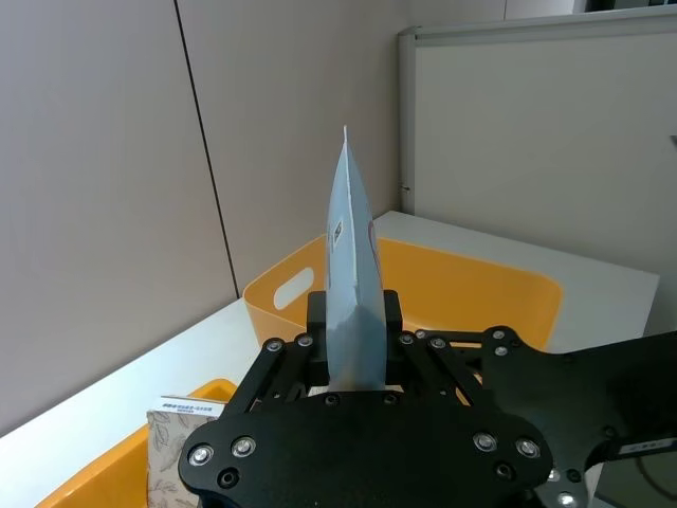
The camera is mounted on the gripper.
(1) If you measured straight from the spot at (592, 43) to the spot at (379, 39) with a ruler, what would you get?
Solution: around 367 mm
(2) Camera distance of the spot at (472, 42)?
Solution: around 720 mm
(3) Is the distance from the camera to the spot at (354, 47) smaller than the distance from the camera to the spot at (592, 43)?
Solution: no
